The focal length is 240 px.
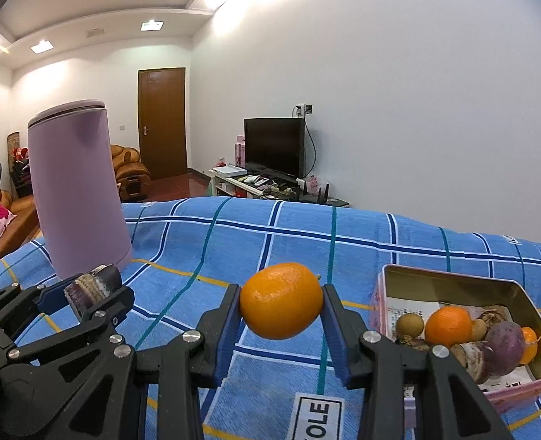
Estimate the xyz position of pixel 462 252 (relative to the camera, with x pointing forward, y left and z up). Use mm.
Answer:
(236, -254, -41)

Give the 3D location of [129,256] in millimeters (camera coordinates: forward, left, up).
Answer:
(306, 209, -51)

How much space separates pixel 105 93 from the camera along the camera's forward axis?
2932mm

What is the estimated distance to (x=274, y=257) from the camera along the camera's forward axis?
0.919 feet

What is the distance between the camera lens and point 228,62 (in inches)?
98.27

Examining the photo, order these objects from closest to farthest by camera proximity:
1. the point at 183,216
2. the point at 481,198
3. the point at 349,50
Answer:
the point at 183,216 < the point at 481,198 < the point at 349,50

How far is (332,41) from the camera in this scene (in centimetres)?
131.1

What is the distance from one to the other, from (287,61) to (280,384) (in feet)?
7.12

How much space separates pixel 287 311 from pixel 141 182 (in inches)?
134.84

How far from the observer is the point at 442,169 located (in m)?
0.99

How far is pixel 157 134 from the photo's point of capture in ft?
12.50

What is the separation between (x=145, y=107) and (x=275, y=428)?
4604 millimetres

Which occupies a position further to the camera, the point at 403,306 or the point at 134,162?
the point at 134,162

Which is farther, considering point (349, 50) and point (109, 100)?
point (109, 100)

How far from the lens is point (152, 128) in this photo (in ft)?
12.21

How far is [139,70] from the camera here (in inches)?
123.65

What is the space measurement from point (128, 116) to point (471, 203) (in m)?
4.66

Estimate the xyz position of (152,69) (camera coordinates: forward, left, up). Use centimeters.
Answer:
(327.5, 215.3, 273.9)

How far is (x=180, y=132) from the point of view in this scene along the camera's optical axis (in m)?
4.05

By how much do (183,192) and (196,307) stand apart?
341.7 centimetres

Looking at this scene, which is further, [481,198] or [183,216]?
[481,198]

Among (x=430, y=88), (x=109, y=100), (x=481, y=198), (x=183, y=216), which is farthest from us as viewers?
(x=109, y=100)

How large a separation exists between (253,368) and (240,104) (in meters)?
2.73
